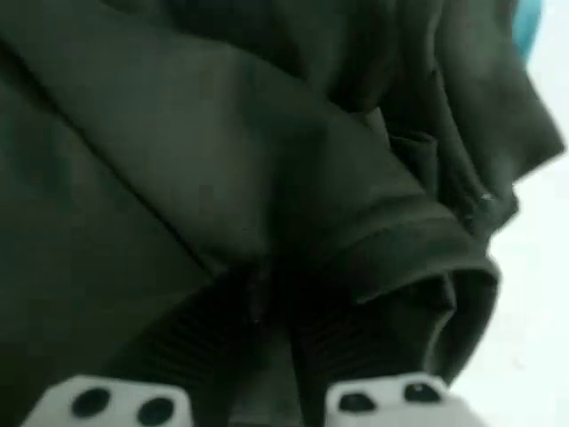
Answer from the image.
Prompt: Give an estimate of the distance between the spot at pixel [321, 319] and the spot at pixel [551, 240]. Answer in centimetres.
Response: Approximately 14.7 centimeters

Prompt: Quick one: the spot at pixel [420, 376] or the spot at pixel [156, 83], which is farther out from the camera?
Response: The spot at pixel [156, 83]

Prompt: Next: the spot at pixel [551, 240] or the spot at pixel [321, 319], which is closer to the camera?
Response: The spot at pixel [321, 319]

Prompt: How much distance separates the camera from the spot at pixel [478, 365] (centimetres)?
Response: Approximately 19.1 centimeters

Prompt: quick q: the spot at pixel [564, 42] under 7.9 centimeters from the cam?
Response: Nope

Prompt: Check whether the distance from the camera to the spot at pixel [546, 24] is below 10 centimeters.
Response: Nope

